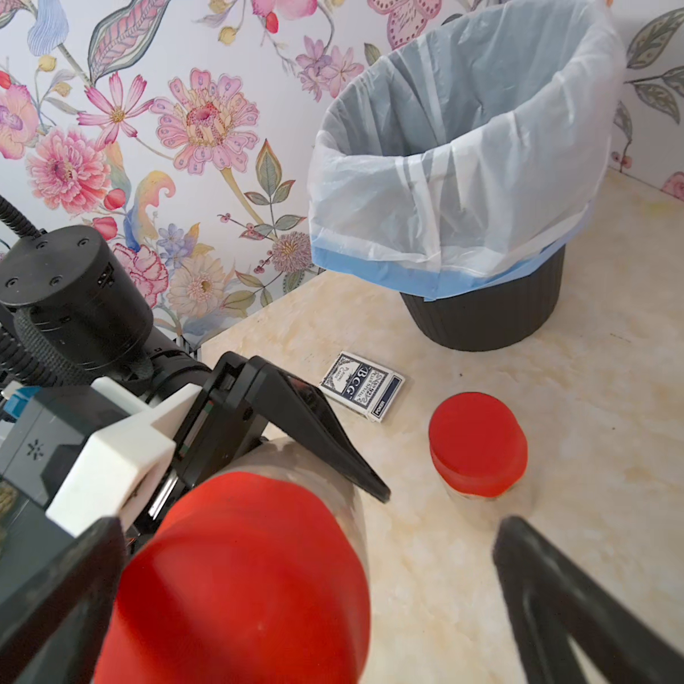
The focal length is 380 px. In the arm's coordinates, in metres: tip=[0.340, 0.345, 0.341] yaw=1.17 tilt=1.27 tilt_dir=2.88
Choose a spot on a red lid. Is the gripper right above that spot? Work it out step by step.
Red lid: pixel (475, 433)
Where the gripper would land: (311, 546)
Offset right in the image ≈ 0.049 m
Offset up in the image ≈ 0.121 m
Image right, in the arm's axes = (cos(yaw), sin(yaw)) = (cos(1.17), sin(1.17)) = (0.390, 0.921)
Image up, in the arm's axes = (-sin(yaw), cos(yaw)) = (-0.921, 0.390)
Move = offset right × image right + offset up × image up = 0.049 × (0.390, 0.921) + 0.121 × (-0.921, 0.390) = (-0.092, 0.092) m
Target = tip + move = (0.340, 0.345) + (-0.092, 0.092) = (0.248, 0.437) m
Distance to move = √((-0.092)² + 0.092²) = 0.130 m
Lined up (within 0.02 m)? 0.130 ≥ 0.02, so no
